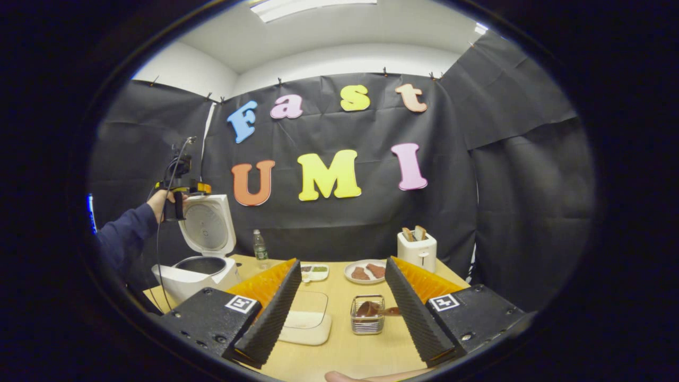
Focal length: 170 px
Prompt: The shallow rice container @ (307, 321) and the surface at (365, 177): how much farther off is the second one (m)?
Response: I'd say 0.618 m.

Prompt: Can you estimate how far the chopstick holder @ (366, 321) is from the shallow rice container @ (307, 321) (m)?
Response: Around 0.172 m, point to point.

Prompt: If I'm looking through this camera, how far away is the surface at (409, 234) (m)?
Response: Approximately 0.603 m.

